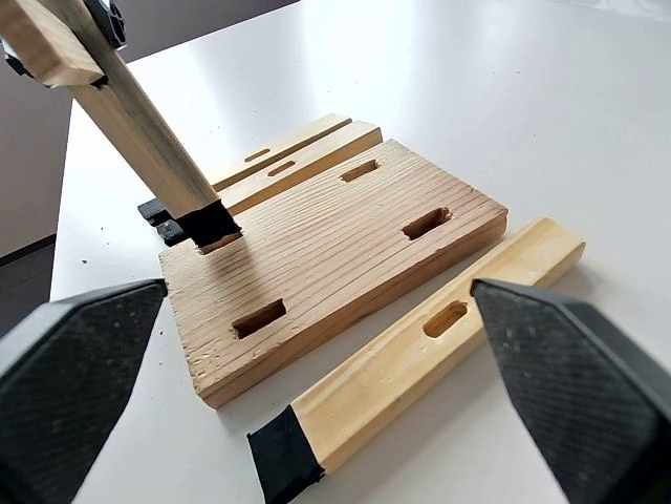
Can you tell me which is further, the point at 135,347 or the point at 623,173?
the point at 623,173

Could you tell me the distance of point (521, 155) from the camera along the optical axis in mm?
281

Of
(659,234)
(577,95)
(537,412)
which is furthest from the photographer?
(577,95)

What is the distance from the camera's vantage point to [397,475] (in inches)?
6.21

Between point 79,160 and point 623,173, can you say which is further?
point 79,160

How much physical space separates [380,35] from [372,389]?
56.5cm

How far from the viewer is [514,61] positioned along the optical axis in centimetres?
38.5

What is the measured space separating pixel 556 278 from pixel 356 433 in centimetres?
15.2

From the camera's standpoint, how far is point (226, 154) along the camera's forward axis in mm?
375

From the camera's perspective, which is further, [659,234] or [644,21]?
[644,21]

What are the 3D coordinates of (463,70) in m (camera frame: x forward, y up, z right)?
(0.395, 0.247, 0.165)

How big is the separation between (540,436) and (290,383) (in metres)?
0.149

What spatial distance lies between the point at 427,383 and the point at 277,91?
443 mm

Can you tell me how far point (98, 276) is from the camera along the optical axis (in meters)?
0.288

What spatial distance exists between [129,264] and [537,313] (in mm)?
319

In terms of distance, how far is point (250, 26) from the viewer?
0.674 meters

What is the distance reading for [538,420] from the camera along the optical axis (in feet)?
0.220

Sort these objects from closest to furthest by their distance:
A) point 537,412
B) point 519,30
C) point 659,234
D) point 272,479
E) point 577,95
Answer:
point 537,412 < point 272,479 < point 659,234 < point 577,95 < point 519,30

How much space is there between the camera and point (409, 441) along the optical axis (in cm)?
16.5

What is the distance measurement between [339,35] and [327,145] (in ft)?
1.223

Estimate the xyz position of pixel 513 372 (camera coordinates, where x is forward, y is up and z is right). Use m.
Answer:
(0.075, -0.024, 0.043)

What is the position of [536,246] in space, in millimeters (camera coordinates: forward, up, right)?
(199, 15, 128)

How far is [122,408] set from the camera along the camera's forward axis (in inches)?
2.88
